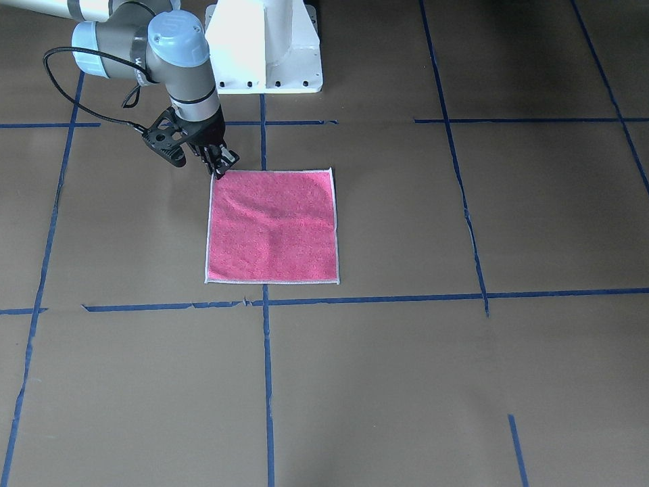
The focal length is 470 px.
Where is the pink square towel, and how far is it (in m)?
(265, 226), 0.890 m
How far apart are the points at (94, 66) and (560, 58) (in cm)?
104.1
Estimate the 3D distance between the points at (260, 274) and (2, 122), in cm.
63.8
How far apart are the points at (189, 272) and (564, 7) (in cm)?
114.8
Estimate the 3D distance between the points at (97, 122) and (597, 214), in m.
1.044
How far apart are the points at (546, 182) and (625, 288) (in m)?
0.252
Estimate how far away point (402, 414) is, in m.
0.769
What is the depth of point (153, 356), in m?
0.788
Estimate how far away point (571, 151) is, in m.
1.011
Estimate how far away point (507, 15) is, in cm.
116.8
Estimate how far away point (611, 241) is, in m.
0.921
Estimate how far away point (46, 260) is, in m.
0.849
